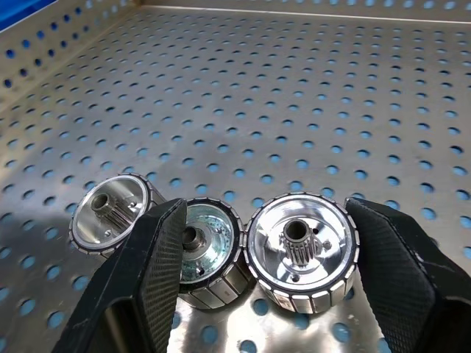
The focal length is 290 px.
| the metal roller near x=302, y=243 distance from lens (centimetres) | 9 |
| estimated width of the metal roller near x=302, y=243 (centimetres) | 4 |
